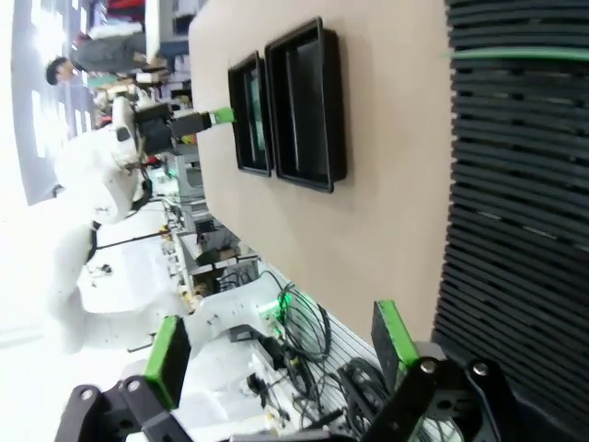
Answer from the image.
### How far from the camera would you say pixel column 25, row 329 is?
around 3295 mm

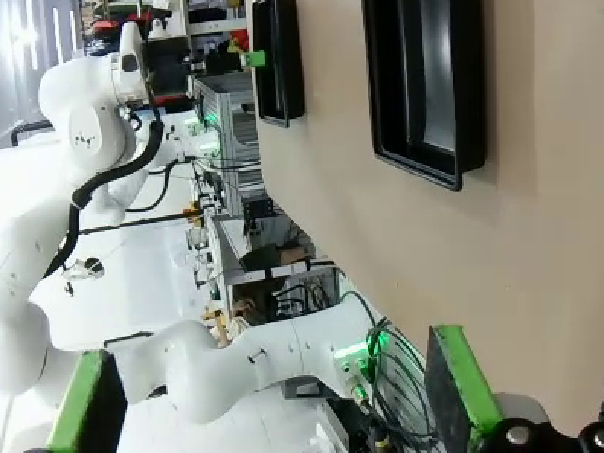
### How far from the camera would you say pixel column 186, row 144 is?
around 2744 mm

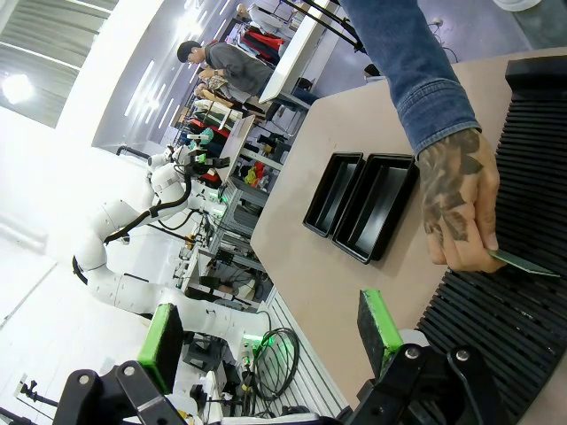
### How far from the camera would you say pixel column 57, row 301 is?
around 2987 mm

